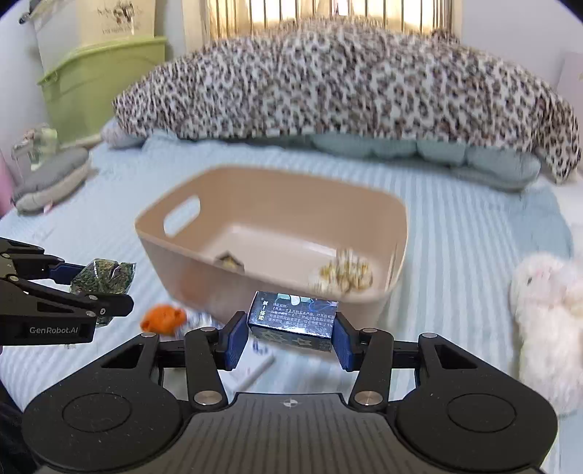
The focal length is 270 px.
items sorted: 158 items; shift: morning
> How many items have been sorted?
158 items have been sorted.
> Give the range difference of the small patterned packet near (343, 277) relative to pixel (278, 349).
6.2 centimetres.
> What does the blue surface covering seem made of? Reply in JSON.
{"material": "fabric"}
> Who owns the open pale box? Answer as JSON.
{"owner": null, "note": "can't tell from the photo"}
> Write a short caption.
Black robot grippers hold small patterned items near an open pale box on a blue cover.
